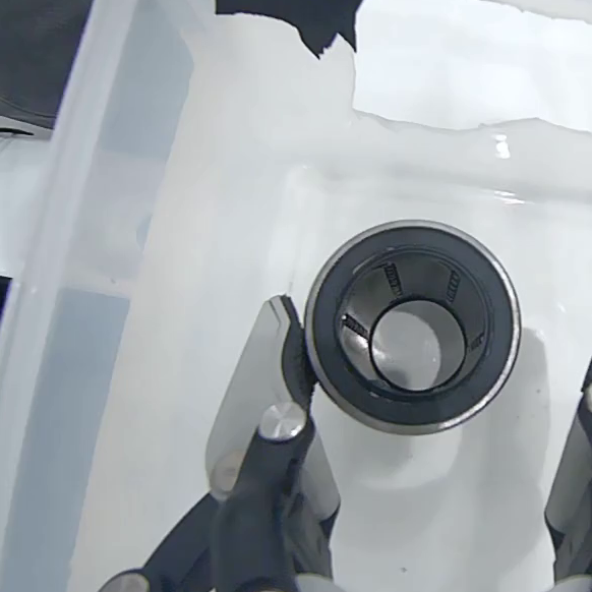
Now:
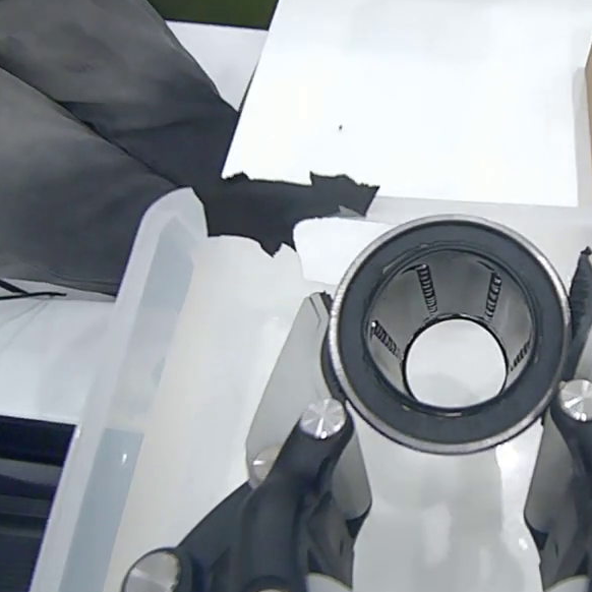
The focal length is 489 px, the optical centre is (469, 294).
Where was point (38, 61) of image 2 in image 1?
out of view
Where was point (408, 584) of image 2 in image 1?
[471, 512]
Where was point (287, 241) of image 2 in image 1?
[345, 31]
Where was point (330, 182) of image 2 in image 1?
out of view
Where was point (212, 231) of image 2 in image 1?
[222, 4]
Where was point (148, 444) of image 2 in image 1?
[134, 320]
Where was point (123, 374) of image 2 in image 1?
[87, 221]
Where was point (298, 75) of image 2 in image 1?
out of view
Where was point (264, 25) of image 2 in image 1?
out of view
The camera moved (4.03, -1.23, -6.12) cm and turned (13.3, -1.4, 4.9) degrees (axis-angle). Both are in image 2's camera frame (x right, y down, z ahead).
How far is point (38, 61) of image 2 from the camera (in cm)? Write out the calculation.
Match in image 1: out of view, so can't triangulate
Depth ~ 44.0 cm
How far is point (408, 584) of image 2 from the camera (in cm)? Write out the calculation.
Match in image 1: (471, 512)
Lens distortion: small
Without the rotation = (471, 512) rotated by (-13.3, 1.4, -4.9) degrees = (511, 665)
Shift in x = 511 - 408 = 103 px
Pixels from centre = 511 - 469 = 42 px
Depth = (focal length * move right - pixels from centre * move ahead) / shift = (489 * 4.03 - 42 * (-6.12)) / 103 = (1970.67 - (-257.04)) / 103 = 2227.71 / 103 = 21.6 cm
